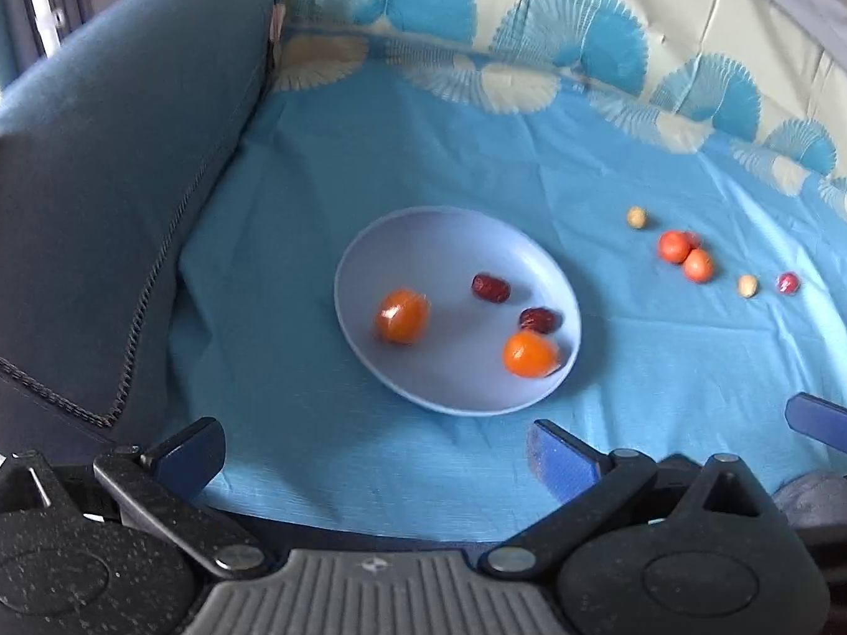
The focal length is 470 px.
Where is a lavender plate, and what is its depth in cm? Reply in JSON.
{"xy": [442, 244], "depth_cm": 39.9}
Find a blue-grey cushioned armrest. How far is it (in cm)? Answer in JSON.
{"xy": [112, 207], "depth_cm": 26.4}
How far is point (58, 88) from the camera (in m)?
0.252
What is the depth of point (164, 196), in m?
0.325
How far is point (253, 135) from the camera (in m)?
0.488
